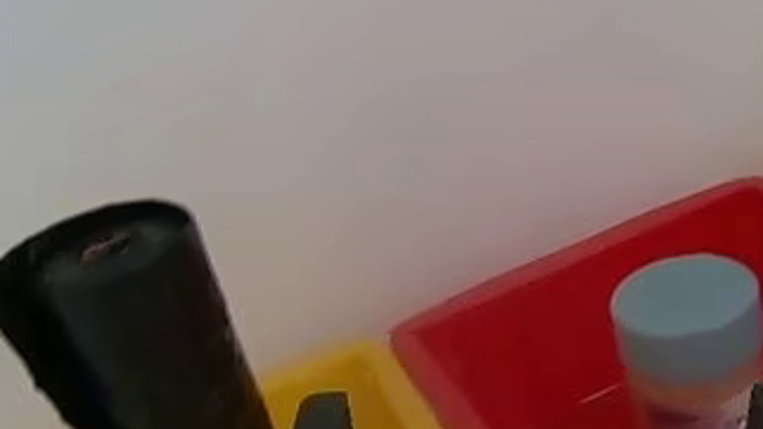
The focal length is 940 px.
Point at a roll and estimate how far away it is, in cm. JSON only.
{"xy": [145, 354], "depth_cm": 23.5}
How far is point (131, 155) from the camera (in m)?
0.33
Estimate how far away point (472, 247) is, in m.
0.40
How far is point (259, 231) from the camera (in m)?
0.36
